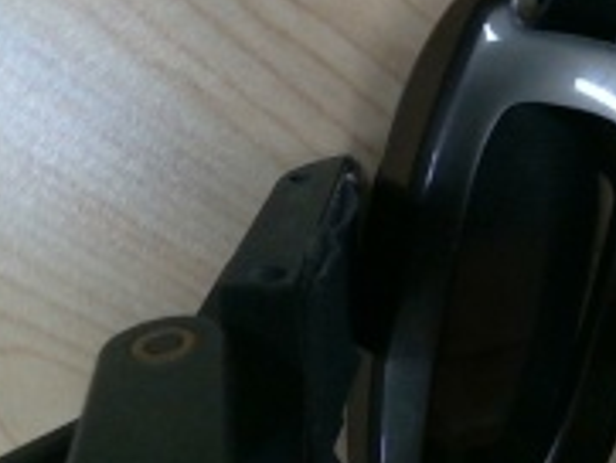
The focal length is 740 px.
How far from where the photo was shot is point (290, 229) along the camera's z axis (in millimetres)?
77

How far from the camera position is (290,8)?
10.1 cm

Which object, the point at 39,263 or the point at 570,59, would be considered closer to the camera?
the point at 570,59

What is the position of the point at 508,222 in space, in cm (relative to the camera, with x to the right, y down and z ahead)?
(2.2, -0.1, 7.8)

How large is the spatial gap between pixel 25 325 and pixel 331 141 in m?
0.057

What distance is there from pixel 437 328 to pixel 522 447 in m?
0.018

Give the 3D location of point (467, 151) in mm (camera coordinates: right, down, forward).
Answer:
(17, -8, 76)

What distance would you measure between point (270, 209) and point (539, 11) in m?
0.036

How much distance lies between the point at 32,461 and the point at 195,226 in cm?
4.8

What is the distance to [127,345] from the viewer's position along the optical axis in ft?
0.234

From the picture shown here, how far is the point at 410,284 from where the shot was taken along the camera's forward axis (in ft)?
0.266

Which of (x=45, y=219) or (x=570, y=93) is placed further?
(x=45, y=219)

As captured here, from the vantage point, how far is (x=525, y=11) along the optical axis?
7.4 centimetres

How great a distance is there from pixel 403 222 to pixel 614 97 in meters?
0.026

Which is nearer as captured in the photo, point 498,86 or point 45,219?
point 498,86

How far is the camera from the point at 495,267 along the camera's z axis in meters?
0.080

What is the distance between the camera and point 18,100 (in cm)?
11.4

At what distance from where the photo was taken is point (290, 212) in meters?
0.080

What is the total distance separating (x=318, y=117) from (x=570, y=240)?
42 millimetres

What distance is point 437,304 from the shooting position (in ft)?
0.266

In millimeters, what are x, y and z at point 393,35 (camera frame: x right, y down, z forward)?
(12, -27, 99)
